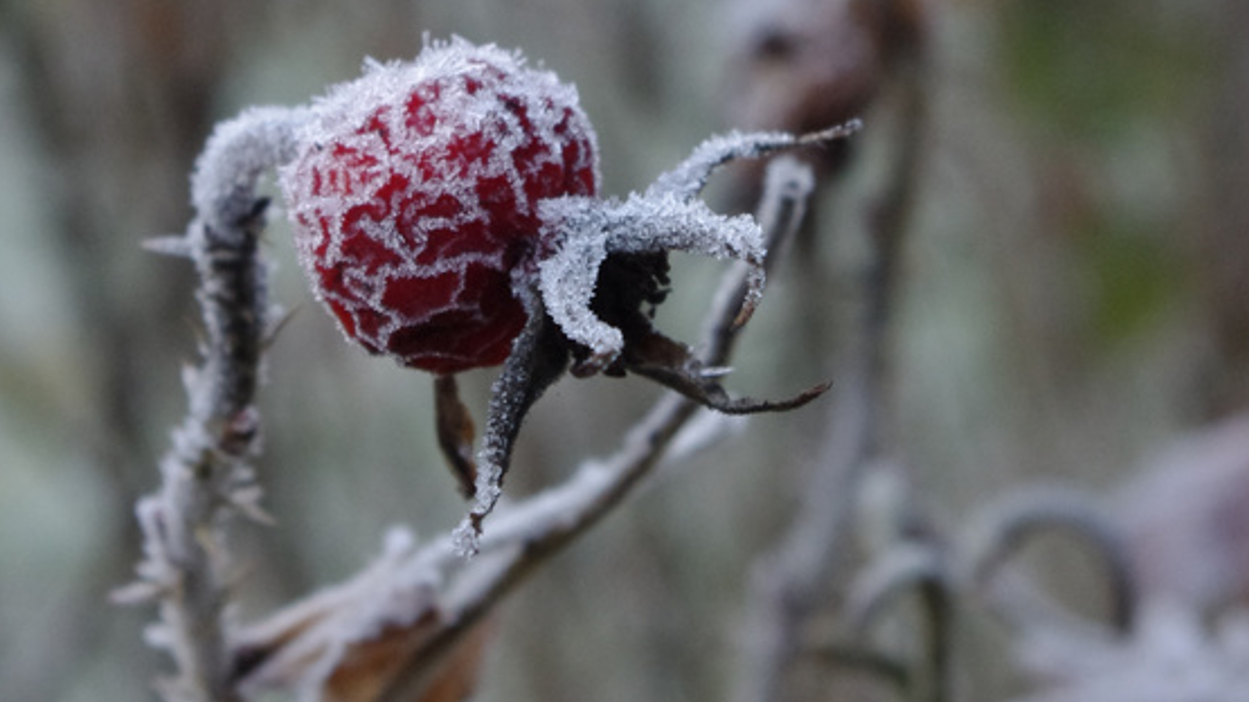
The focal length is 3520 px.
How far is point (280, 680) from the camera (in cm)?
25.1
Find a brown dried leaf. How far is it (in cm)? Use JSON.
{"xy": [361, 646], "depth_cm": 25.8}
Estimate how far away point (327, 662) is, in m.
0.25
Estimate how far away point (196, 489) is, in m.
0.24
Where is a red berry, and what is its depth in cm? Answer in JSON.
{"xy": [435, 199], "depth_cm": 22.9}
